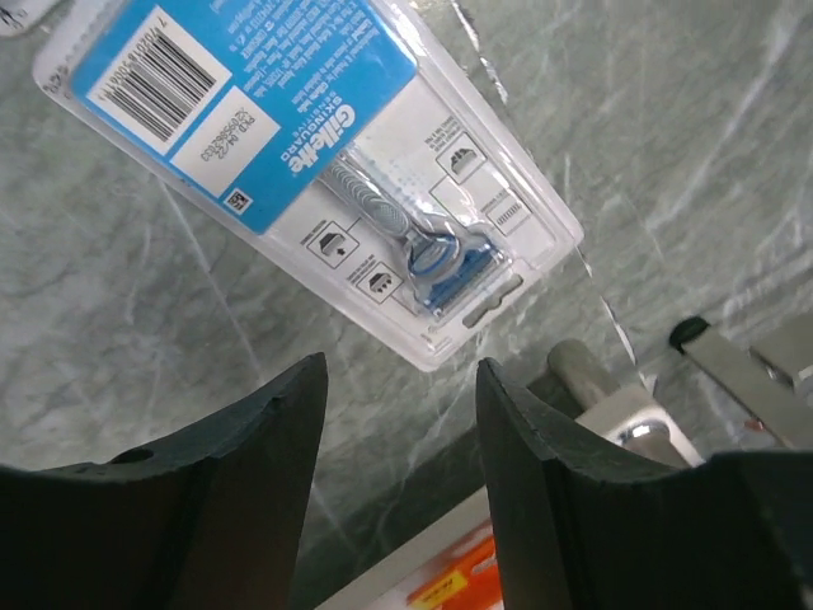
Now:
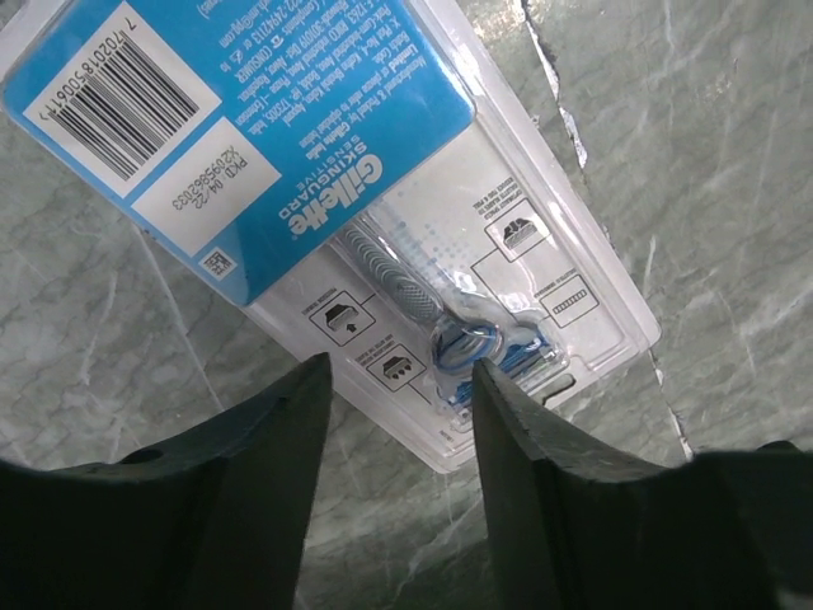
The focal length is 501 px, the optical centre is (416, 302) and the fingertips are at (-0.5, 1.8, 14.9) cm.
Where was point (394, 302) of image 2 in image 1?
[373, 221]
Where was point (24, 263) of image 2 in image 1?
[75, 225]
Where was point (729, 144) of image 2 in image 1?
[613, 74]
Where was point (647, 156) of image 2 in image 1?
[553, 90]
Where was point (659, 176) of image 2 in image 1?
[564, 104]
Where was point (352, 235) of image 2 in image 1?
[337, 170]
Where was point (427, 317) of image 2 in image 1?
[400, 230]
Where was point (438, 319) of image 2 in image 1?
[409, 233]
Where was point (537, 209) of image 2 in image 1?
[474, 139]
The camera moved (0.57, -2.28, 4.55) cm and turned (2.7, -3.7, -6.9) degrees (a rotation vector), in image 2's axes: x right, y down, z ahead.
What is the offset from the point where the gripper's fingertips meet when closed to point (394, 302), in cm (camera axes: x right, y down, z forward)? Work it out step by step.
Same point in image 1: (373, 221)
Lens distortion: small
With the camera's turn undone = (373, 221) rotated by (-2.7, 3.7, 6.9) degrees = (414, 243)
Shift in y = 243 - 302 = -59 px
Pixels from centre = 243 - 302 = -59 px
Depth = (focal length * move down - pixels from centre * move ahead) / shift = (501 * (-2.28) - (-59) * 4.55) / (-59) = (-1142.28 - (-268.45)) / (-59) = -873.83 / (-59) = 14.8 cm
Right of the camera = (x - centre x) * depth / focal length = (394 - 416) * 14.8 / 501 = -0.6 cm
Down from the camera = (y - centre y) * depth / focal length = (302 - 302) * 14.8 / 501 = 0.0 cm
From the fingertips = (right, down, depth) - fingertips = (-0.6, 0.0, 14.8) - (-0.5, 1.8, 14.9) = (-0.1, -1.8, -0.1) cm
If I closed now, would that point be between the fingertips? maybe
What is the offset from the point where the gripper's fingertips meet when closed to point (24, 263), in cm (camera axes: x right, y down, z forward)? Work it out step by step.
Same point in image 1: (75, 225)
Lens distortion: small
With the camera's turn undone = (75, 225) rotated by (-2.7, 3.7, 6.9) degrees = (132, 215)
Shift in x = 132 - 24 = 108 px
Pixels from centre = 132 - 416 = -284 px
Depth = (focal length * move right - pixels from centre * move ahead) / shift = (501 * 0.57 - (-284) * 4.55) / 108 = (285.57 - (-1292.2)) / 108 = 1577.77 / 108 = 14.6 cm
Right of the camera ≈ -11.6 cm
Down from the camera ≈ -1.1 cm
From the fingertips = (right, down, depth) - fingertips = (-11.6, -1.1, 14.6) - (-0.5, 1.8, 14.9) = (-11.1, -2.9, -0.3) cm
If I closed now, would that point be between the fingertips? no
